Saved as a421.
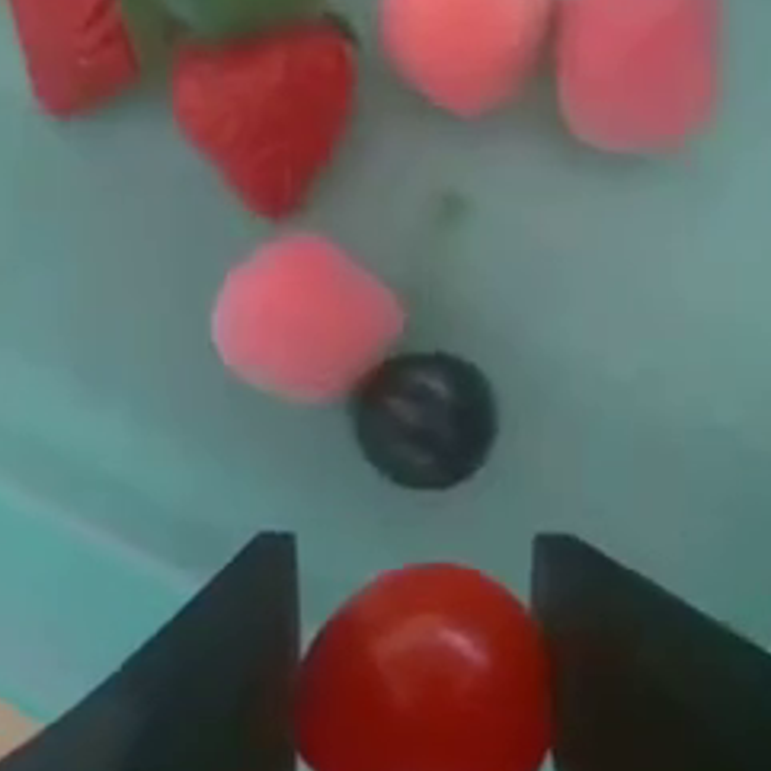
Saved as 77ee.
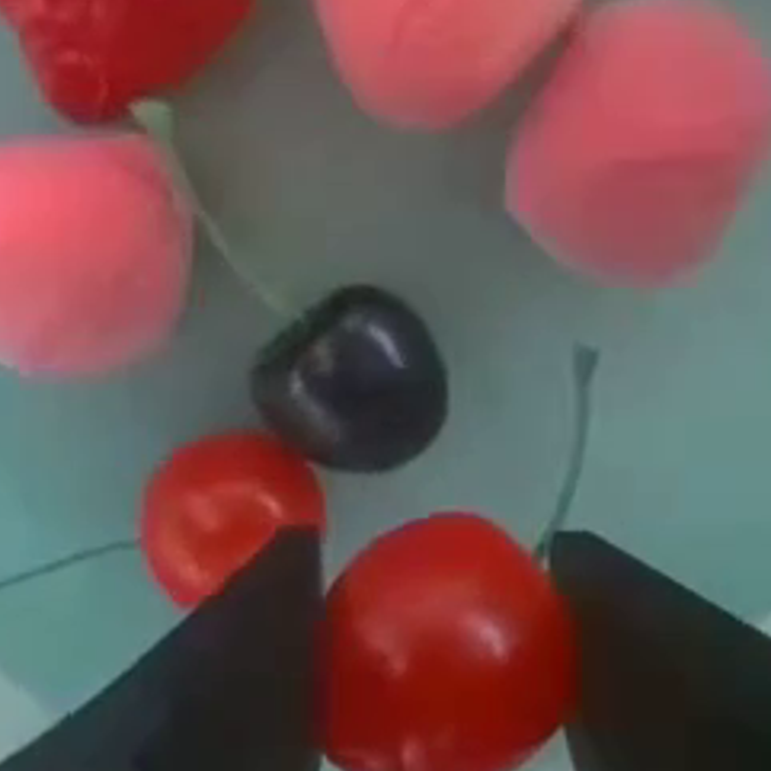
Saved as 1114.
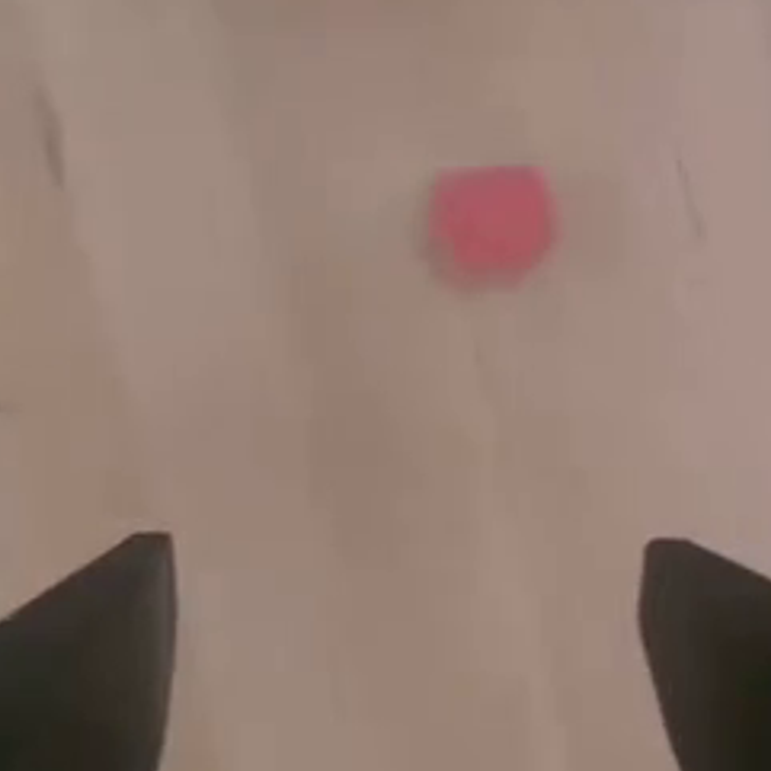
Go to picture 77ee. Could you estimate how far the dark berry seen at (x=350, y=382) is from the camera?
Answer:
about 13.4 cm
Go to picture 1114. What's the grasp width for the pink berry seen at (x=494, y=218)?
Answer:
about 3.4 cm
